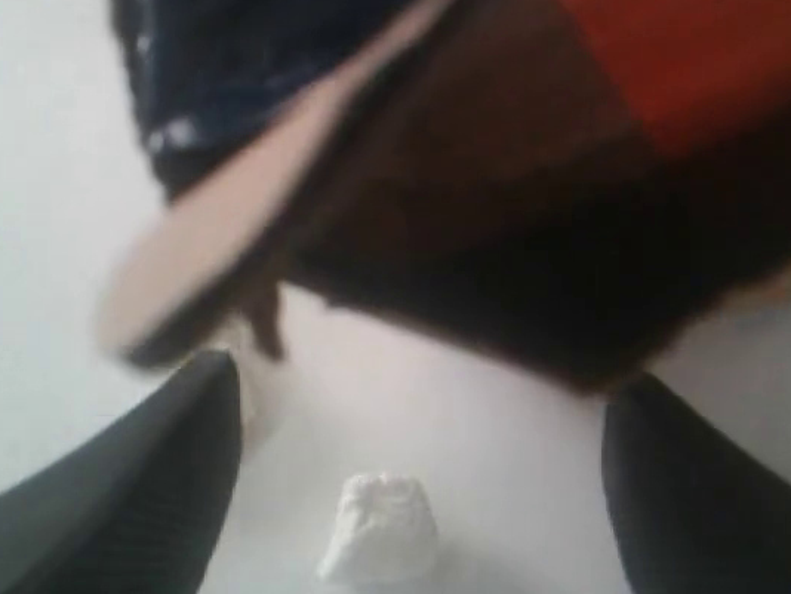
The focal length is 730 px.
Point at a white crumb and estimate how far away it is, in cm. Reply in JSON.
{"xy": [378, 531], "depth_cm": 14.6}
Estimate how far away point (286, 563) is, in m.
0.16
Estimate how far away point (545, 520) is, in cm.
16.8
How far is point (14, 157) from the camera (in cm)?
24.6
